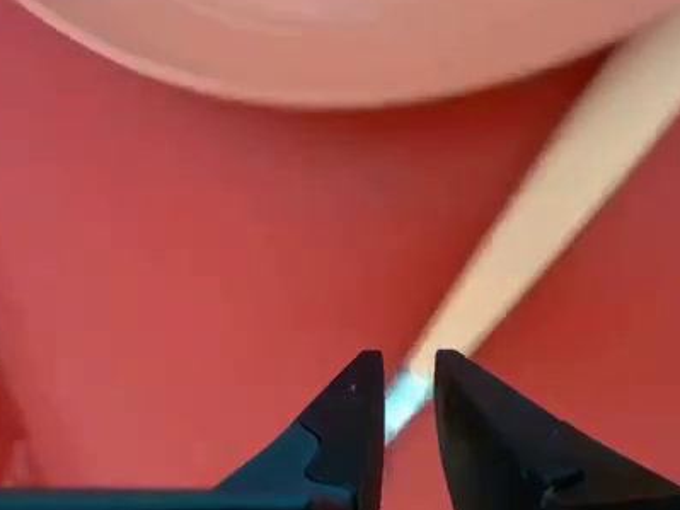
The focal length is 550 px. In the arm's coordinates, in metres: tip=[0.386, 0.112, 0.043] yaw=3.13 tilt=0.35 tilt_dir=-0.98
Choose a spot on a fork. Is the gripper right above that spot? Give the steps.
Fork: at (561, 200)
Going straight down, the gripper lands at: (426, 355)
Gap right in the image ~ 0.032 m
Gap up in the image ~ 0.039 m
Image right, in the arm's axes = (cos(yaw), sin(yaw)) = (cos(3.13), sin(3.13)) = (-1.000, 0.012)
Image up, in the arm's axes = (-sin(yaw), cos(yaw)) = (-0.012, -1.000)
Move = gap right * image right + gap up * image up = 0.032 * (-1.000, 0.012) + 0.039 * (-0.012, -1.000) = (-0.032, -0.039) m
Target = tip + move = (0.386, 0.112) + (-0.032, -0.039) = (0.354, 0.073) m
Length of the move = sqrt((-0.032)**2 + (-0.039)**2) = 0.050 m
Lined up (within 0.02 m)? 0.050 >= 0.02, so no
